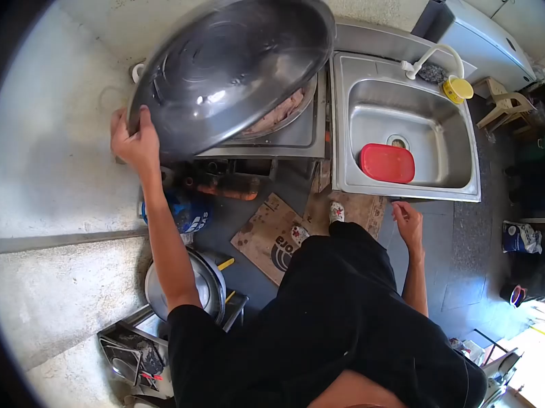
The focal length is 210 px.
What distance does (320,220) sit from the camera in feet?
4.494

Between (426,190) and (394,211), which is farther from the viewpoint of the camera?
(426,190)

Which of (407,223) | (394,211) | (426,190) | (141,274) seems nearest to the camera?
(407,223)

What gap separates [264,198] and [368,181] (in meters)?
0.984

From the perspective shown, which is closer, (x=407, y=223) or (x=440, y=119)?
(x=407, y=223)

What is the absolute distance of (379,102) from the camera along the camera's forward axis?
72.1cm

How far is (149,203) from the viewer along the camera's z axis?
299mm

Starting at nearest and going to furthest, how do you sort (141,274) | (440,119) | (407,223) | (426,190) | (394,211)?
(407,223)
(394,211)
(426,190)
(440,119)
(141,274)

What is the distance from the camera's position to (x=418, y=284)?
378mm

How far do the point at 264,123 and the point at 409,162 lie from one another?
58.6 centimetres

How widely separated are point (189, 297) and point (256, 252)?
1.203 meters

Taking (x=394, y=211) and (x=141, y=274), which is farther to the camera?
(x=141, y=274)

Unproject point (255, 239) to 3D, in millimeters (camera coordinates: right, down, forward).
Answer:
(-123, 260, 1509)

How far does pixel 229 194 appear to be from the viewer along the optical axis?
1.419m

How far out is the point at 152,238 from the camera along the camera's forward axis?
0.321 metres

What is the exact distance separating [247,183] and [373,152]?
84.5 cm

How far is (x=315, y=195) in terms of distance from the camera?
4.582 ft

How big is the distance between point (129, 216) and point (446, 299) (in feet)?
8.251

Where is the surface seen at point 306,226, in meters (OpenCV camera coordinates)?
(0.242, 0.158, 1.457)

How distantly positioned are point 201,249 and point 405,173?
145.3 cm

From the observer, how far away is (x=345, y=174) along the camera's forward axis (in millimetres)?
590

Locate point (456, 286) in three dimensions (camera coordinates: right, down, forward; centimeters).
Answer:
(161.0, 74.5, 120.4)

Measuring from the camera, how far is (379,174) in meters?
0.708
